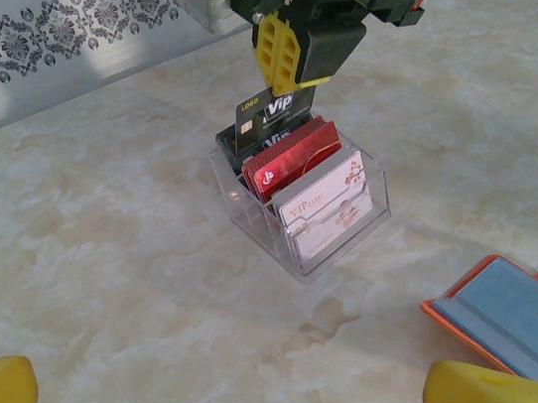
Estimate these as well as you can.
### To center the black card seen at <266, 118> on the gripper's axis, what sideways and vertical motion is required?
1.2 inches to the right and 0.8 inches up

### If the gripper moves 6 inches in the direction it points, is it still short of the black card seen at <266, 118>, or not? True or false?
true

